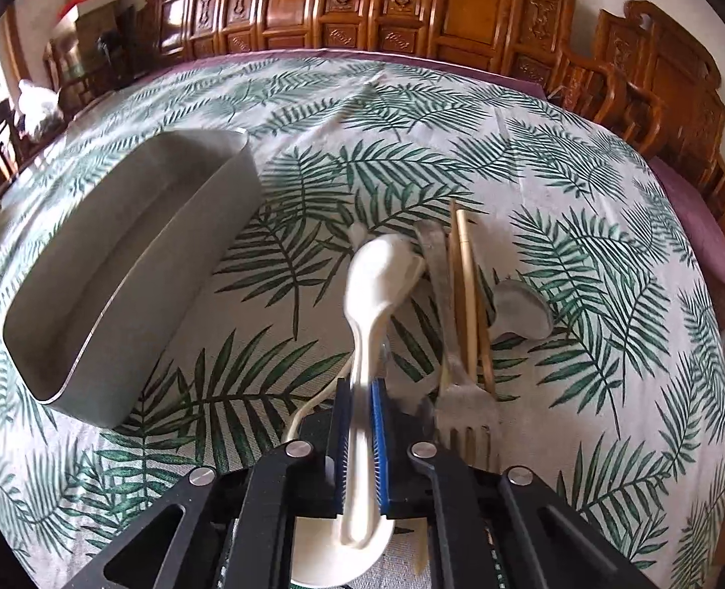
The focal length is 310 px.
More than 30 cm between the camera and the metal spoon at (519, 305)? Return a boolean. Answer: false
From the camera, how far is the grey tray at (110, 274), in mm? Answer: About 179 mm.
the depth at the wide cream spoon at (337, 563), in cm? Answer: Looks like 9.3 cm.
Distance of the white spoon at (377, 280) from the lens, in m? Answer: About 0.140 m from the camera.
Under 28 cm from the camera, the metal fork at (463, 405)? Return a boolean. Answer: true
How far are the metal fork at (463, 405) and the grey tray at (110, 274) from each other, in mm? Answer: Best guess: 252 mm.
